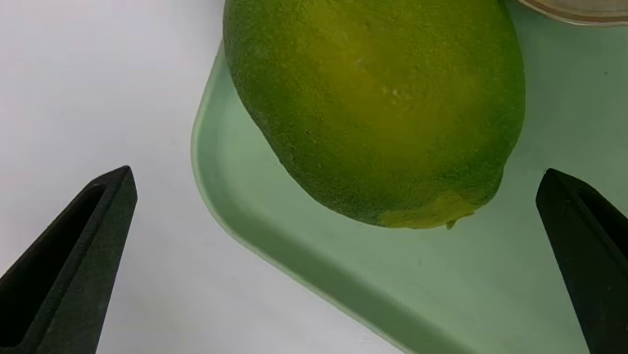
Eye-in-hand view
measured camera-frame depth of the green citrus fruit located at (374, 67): 10.3 centimeters
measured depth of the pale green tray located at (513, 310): 17.3 centimeters
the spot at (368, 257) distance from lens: 18.8 centimeters
